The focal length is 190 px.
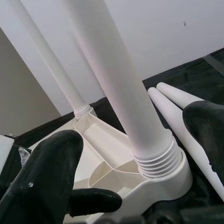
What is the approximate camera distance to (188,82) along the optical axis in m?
0.469

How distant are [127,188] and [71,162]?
0.184 m

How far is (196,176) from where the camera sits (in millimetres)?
222

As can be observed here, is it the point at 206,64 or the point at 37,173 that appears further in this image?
the point at 206,64

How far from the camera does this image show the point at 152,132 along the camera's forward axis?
0.658 feet

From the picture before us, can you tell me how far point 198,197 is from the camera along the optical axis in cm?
20.4

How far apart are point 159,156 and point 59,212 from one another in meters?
0.146

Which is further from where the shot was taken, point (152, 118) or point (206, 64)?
point (206, 64)

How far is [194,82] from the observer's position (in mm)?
457

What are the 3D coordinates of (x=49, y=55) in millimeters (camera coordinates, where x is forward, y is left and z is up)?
(399, 131, 118)

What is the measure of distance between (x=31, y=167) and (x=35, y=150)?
12 millimetres

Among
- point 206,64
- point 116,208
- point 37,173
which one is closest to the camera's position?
point 37,173

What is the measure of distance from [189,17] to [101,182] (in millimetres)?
512

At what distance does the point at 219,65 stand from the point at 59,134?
0.504 metres

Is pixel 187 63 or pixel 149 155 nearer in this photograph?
pixel 149 155

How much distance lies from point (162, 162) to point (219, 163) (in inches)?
5.11

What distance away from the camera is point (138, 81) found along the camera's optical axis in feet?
0.598

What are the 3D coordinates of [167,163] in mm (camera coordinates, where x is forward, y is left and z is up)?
(201, -60, -55)

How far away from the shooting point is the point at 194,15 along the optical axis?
0.524 m

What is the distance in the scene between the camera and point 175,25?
53.5 cm

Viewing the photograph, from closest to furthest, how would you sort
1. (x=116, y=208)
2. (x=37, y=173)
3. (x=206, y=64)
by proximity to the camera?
(x=37, y=173), (x=116, y=208), (x=206, y=64)

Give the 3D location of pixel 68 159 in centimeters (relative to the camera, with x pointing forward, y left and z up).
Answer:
(8.3, 1.9, -2.1)

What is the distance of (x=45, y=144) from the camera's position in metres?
0.080
